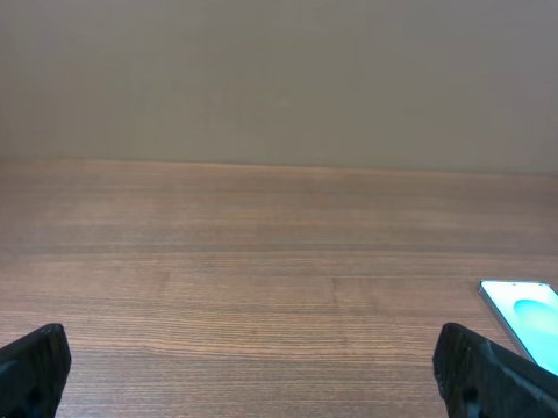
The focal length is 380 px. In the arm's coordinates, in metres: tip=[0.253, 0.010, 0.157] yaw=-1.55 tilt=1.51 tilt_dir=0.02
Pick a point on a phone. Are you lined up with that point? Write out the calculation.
Phone: pixel (552, 336)
Going straight down, the gripper lands: below the image
Gap right in the image: about 0.260 m
Gap up in the image: about 0.158 m
Image right, in the arm's axes = (cos(yaw), sin(yaw)) = (cos(-1.55), sin(-1.55)) = (0.021, -1.000)
Image up, in the arm's axes = (-sin(yaw), cos(yaw)) = (1.000, 0.021)
Move = gap right * image right + gap up * image up = 0.260 * (0.021, -1.000) + 0.158 * (1.000, 0.021) = (0.163, -0.257) m
Goal = tip + move = (0.253, 0.010) + (0.163, -0.257) = (0.416, -0.247) m
Distance to move = sqrt(0.163^2 + (-0.257)^2) = 0.304 m
Lined up (within 0.02 m)? 0.304 >= 0.02, so no
